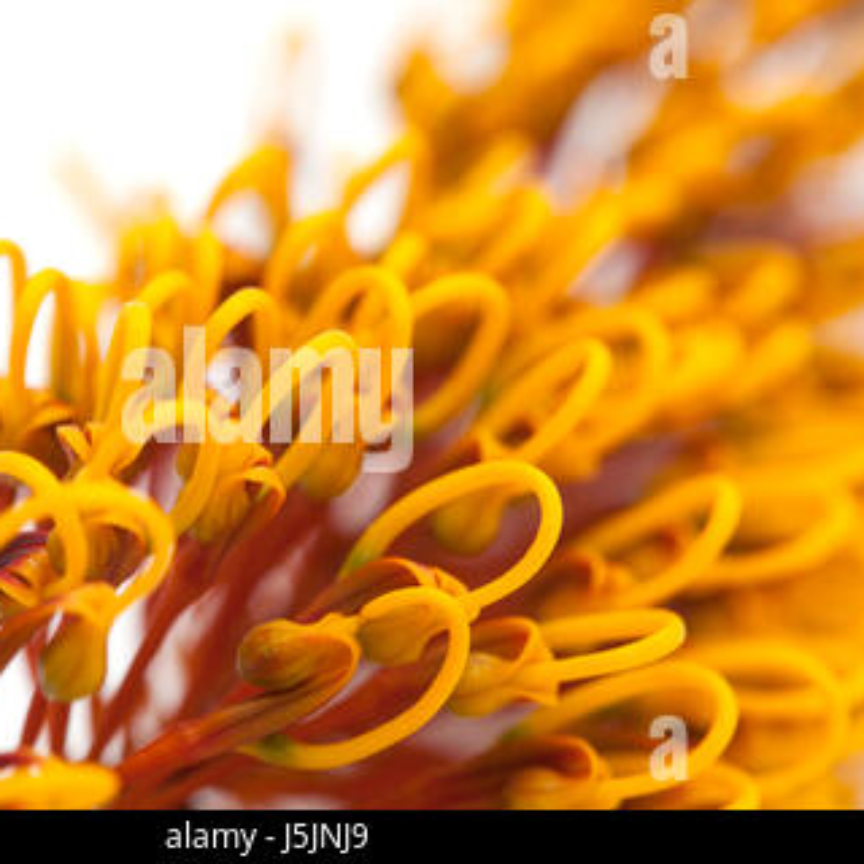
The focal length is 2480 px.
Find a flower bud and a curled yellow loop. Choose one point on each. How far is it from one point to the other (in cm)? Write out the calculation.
Flower bud: at (79, 646), depth: about 12.9 cm
Curled yellow loop: at (560, 654), depth: about 14.2 cm
Offset in the image plane: about 2.7 cm
Depth offset = 14.2 - 12.9 = 1.3 cm
Distance = sqrt(offset in the image plane^2 + depth offset^2) = sqrt(2.7^2 + 1.3^2) = 3.0 cm
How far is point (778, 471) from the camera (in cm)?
16.6
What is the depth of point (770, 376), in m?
0.170
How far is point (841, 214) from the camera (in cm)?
18.2
